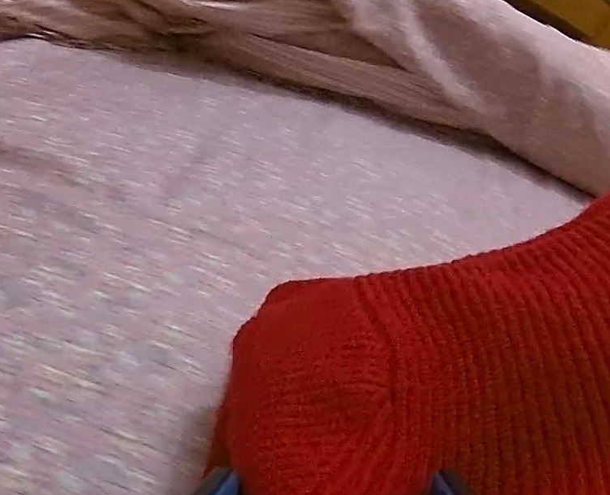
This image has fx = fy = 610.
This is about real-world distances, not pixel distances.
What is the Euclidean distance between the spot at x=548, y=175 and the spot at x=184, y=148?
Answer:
Best guess: 45.8 cm.
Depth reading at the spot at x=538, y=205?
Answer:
Roughly 61.2 cm from the viewpoint.
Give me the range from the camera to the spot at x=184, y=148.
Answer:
It's roughly 43.8 cm from the lens.
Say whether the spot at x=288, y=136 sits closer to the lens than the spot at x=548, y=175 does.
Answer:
yes
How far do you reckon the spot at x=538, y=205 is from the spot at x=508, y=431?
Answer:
I get 51.4 cm.
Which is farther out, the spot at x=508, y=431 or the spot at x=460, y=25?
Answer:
The spot at x=460, y=25 is more distant.
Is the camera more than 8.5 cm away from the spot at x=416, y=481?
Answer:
yes
